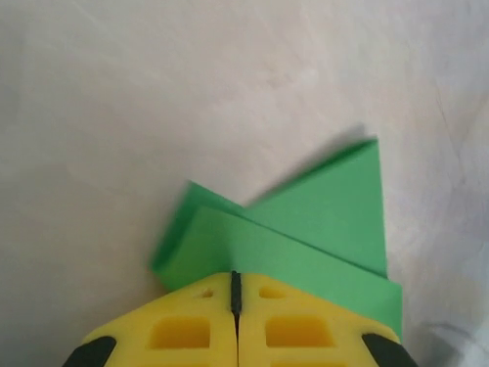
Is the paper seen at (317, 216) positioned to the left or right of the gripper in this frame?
right
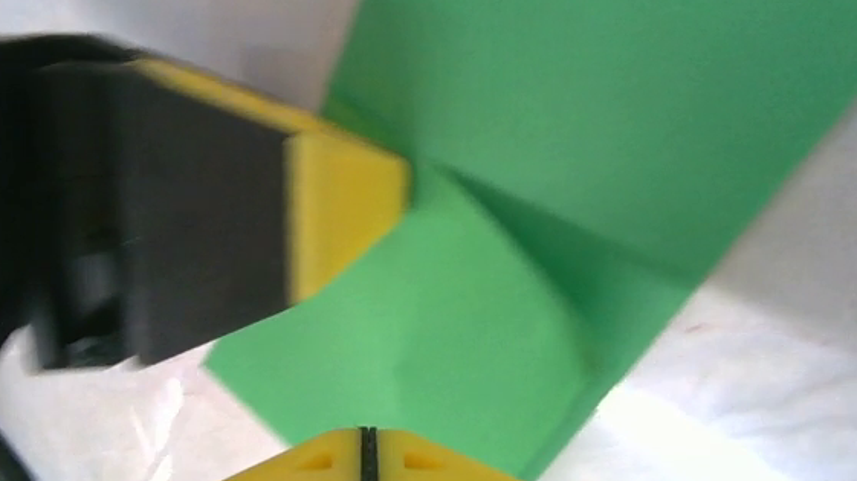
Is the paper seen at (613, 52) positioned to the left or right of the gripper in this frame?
right
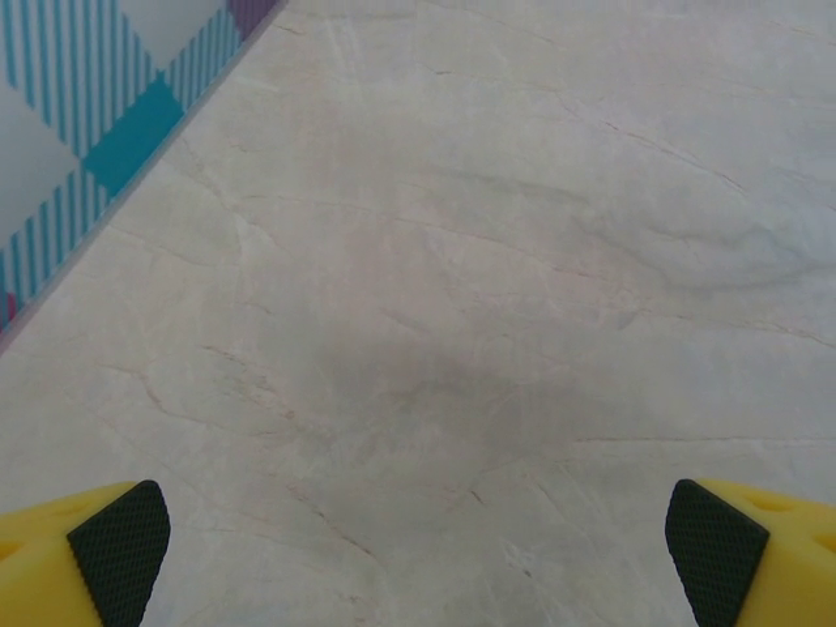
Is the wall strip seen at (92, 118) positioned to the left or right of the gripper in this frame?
left
